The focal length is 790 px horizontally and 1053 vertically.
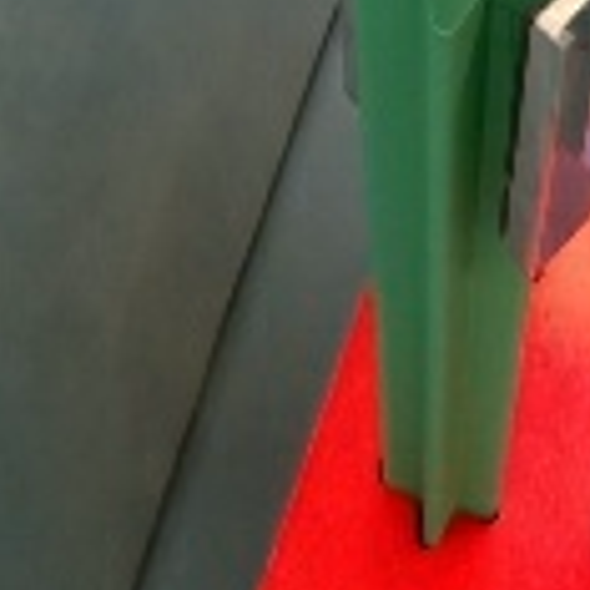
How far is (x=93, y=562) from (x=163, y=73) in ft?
0.49

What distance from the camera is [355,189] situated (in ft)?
1.18

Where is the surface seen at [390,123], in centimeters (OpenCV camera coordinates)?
(1.7, -2.3, 14.2)

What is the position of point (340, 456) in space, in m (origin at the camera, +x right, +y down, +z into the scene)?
(0.015, 0.037, 0.244)

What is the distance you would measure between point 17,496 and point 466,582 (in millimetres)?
145

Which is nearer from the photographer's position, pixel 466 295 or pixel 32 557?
pixel 466 295

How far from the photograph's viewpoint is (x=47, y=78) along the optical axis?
304mm

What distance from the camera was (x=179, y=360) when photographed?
313mm

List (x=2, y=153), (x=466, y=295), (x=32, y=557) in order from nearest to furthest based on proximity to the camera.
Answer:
(x=466, y=295)
(x=32, y=557)
(x=2, y=153)

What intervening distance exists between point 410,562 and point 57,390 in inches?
5.15

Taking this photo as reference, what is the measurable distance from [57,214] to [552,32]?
224 mm

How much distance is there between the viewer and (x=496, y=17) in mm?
122

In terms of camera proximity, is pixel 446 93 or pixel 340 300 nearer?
pixel 446 93

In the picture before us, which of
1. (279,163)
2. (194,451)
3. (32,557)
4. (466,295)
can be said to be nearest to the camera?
(466,295)

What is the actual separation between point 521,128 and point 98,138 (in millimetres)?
222

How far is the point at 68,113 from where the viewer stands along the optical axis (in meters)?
0.31

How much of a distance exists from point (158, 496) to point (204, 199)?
0.09 meters

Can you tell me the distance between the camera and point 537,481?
0.23m

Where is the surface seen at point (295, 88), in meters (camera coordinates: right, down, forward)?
(0.001, -0.074, 0.381)

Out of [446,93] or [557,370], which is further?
[557,370]

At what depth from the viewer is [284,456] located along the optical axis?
0.30 m

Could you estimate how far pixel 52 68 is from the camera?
12.07 inches

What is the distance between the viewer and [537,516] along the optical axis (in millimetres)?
223
